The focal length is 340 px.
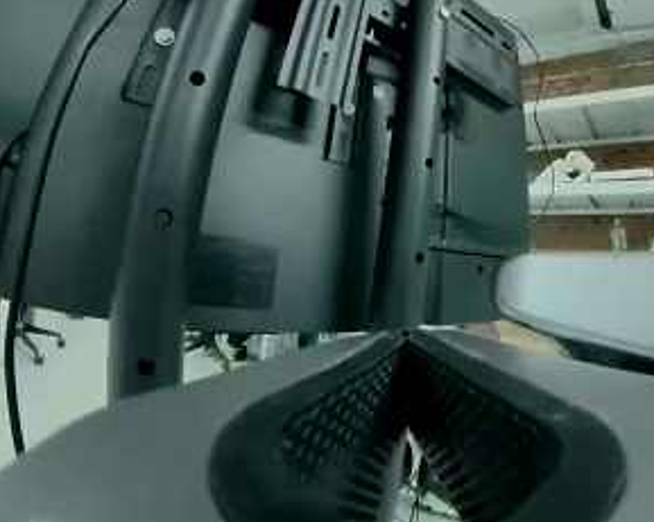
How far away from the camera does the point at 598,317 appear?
3.04 inches

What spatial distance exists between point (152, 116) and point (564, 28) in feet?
9.159

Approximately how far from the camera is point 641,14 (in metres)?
1.100

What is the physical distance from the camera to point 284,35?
1.053ft

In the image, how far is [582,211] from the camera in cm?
165.7

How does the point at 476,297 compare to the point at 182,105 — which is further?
the point at 476,297

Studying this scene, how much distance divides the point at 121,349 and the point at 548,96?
255.5 centimetres

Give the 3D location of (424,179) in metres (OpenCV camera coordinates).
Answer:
(0.091, -0.075, 0.307)

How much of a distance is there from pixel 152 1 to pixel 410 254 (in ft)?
1.133

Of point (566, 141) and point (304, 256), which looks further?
point (566, 141)

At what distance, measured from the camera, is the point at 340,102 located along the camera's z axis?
1.004 feet

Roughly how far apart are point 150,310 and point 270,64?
0.260m

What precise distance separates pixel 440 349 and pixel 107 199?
279mm

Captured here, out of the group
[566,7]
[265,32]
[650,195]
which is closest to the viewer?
[265,32]

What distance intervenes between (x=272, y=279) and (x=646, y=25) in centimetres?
249.1

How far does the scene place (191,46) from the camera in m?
0.200

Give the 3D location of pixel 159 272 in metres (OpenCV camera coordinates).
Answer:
(-0.101, 0.010, 0.208)

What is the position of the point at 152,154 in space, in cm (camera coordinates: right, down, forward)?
(-11.0, -6.1, 20.1)

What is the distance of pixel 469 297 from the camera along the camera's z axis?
18.71 inches

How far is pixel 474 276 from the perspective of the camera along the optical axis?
18.99 inches

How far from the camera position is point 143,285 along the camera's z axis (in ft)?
0.677

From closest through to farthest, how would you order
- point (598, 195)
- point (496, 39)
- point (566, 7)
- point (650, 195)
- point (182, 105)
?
1. point (182, 105)
2. point (496, 39)
3. point (650, 195)
4. point (598, 195)
5. point (566, 7)

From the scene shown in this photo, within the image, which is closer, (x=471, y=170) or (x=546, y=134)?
(x=471, y=170)
